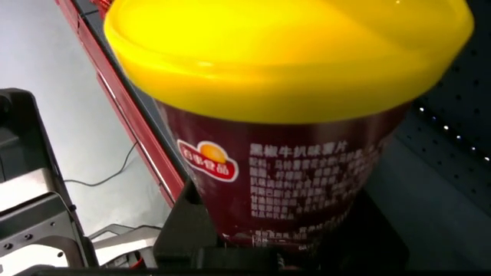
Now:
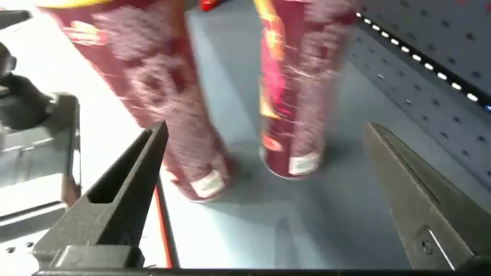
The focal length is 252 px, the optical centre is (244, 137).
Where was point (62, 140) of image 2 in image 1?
[32, 137]
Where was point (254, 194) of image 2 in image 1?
hidden
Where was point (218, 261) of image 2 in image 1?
hidden
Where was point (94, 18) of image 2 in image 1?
moved
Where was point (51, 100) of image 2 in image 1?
[4, 99]
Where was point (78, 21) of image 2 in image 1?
moved
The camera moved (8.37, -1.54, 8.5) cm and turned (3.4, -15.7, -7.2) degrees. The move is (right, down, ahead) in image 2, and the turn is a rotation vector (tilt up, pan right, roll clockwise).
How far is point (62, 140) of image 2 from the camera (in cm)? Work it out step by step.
Same point in image 1: (32, 137)
Lens distortion: small
With the camera's turn undone = (32, 137) rotated by (-3.4, 15.7, 7.2) degrees = (130, 132)
Parallax in x = 130 − 62 = 68 px
Pixels from centre = 130 − 244 = -114 px
Depth = (focal length × move right − pixels from centre × move ahead) / parallax = (252 × 8.37 − (-114) × 8.5) / 68 = (2109.24 − (-969)) / 68 = 3078.24 / 68 = 45.3 cm
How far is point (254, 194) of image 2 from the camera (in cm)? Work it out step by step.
Same point in image 1: hidden, so can't triangulate
Depth ≈ 26.5 cm
